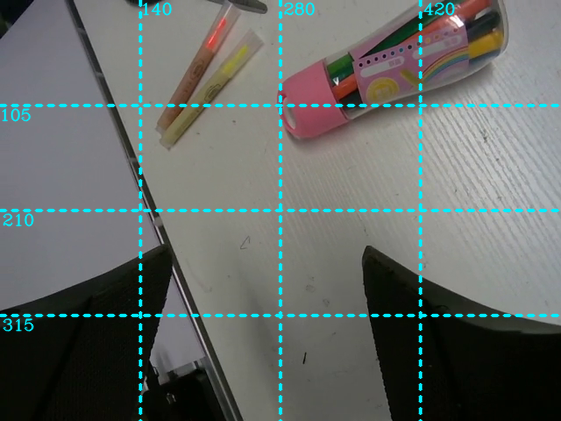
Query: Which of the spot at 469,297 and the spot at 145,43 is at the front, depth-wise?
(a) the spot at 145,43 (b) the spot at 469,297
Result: b
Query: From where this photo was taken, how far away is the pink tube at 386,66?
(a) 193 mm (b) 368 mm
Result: a
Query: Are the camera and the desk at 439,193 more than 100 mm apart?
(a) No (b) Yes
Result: b
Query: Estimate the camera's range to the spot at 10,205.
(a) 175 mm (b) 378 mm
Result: b
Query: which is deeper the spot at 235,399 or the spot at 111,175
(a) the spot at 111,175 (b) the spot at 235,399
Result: a
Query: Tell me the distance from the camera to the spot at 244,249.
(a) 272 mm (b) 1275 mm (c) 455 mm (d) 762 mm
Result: a
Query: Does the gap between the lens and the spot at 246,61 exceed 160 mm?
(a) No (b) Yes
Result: b
